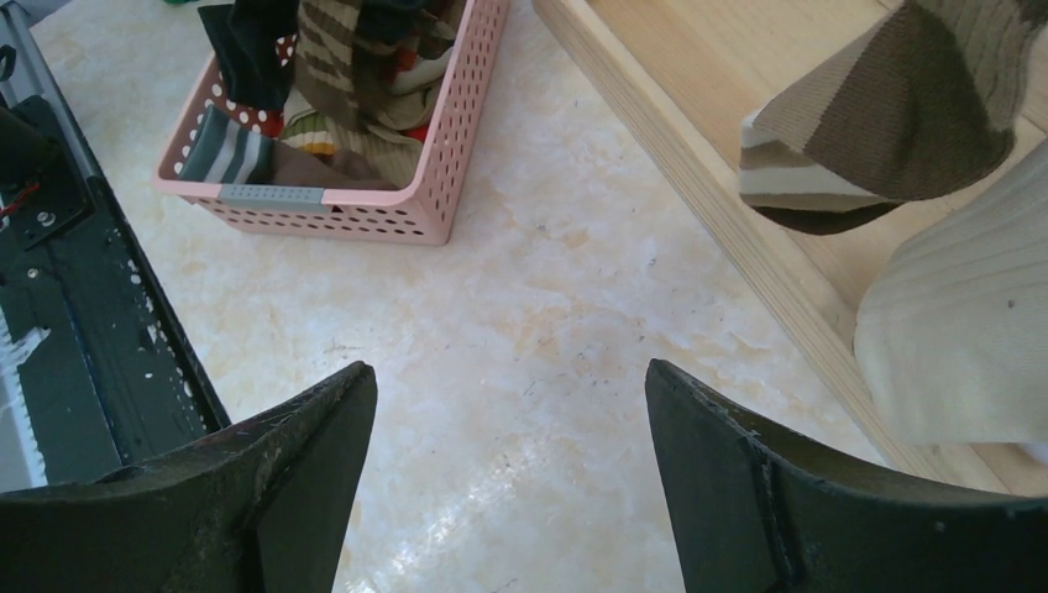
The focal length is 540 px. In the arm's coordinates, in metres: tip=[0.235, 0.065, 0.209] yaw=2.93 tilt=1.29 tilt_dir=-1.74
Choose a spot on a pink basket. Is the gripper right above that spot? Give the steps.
Pink basket: pixel (398, 216)
Where the gripper would land: (567, 464)
Offset right in the image ≈ -0.106 m
Offset up in the image ≈ 0.158 m
Image right, in the arm's axes = (cos(yaw), sin(yaw)) = (cos(2.93), sin(2.93)) = (-0.978, 0.210)
Image up, in the arm's axes = (-sin(yaw), cos(yaw)) = (-0.210, -0.978)
Move = offset right × image right + offset up × image up = -0.106 × (-0.978, 0.210) + 0.158 × (-0.210, -0.978) = (0.070, -0.177) m
New position = tip + move = (0.235, 0.065) + (0.070, -0.177) = (0.305, -0.112) m
Distance to move = √(0.070² + (-0.177)²) = 0.190 m
Lined up (within 0.02 m)? 0.190 ≥ 0.02, so no
